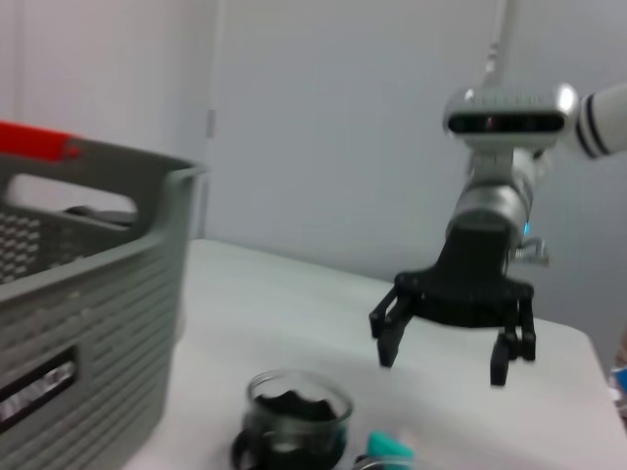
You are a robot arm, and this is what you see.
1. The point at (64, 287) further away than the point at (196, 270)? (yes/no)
No.
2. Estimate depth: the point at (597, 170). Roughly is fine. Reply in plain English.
It's 832 mm away.
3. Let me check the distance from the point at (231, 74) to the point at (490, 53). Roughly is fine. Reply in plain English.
About 377 mm.
